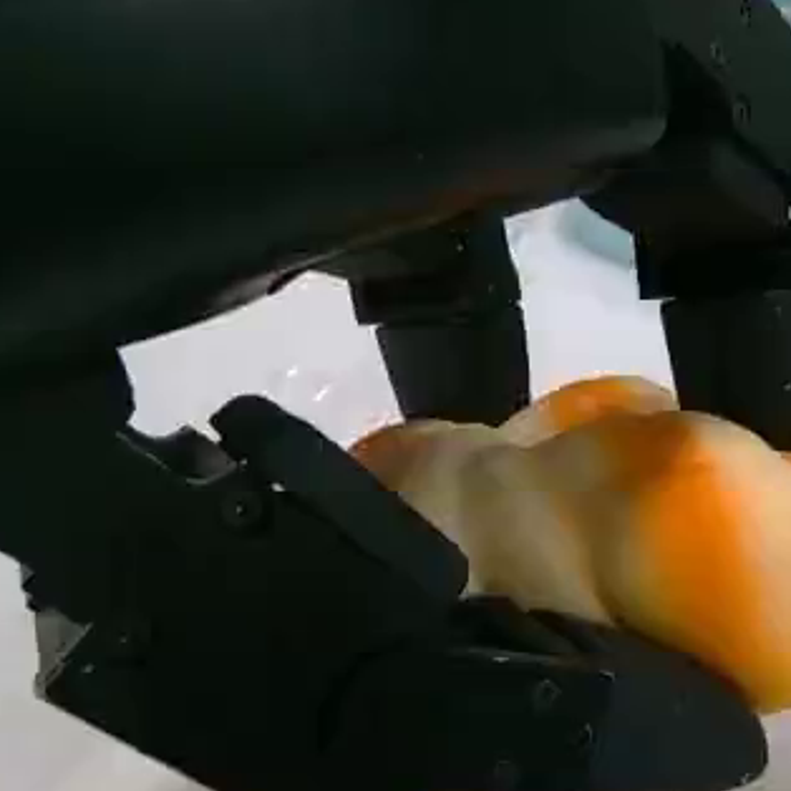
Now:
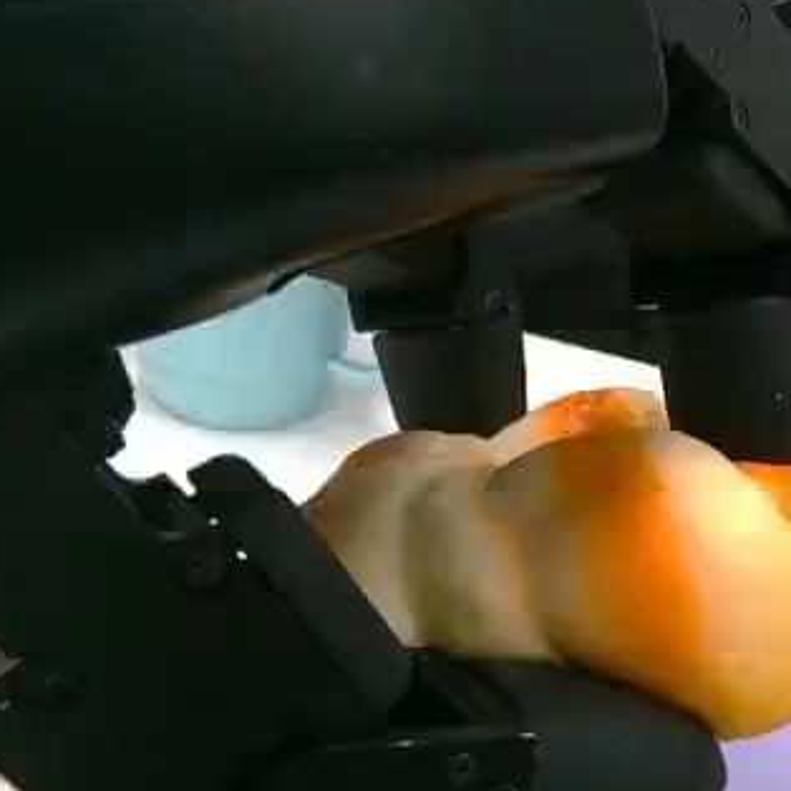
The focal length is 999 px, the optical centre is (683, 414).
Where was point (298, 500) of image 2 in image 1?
hidden
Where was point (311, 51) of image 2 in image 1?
on the gripper
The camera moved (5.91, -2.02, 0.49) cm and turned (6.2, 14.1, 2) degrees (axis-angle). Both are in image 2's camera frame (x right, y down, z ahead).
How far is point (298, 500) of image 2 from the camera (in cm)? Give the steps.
In image 1: hidden, so can't triangulate
Depth ~ 33.2 cm
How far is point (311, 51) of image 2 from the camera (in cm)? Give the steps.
In image 1: it moves with the camera, so can't triangulate
Depth ~ 6.1 cm
